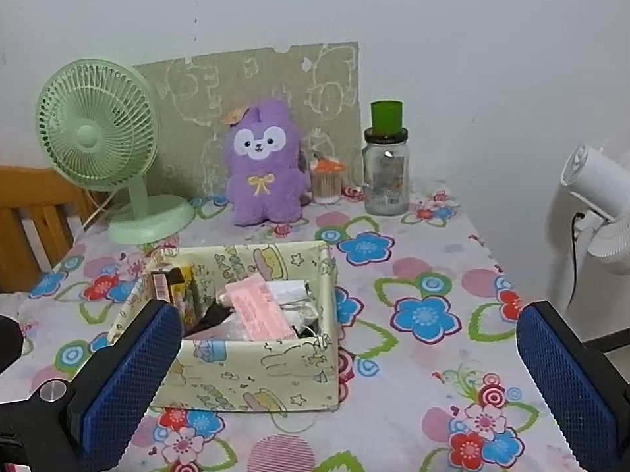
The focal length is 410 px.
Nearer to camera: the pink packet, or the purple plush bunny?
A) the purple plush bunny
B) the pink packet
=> B
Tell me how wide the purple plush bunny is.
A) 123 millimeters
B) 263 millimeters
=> A
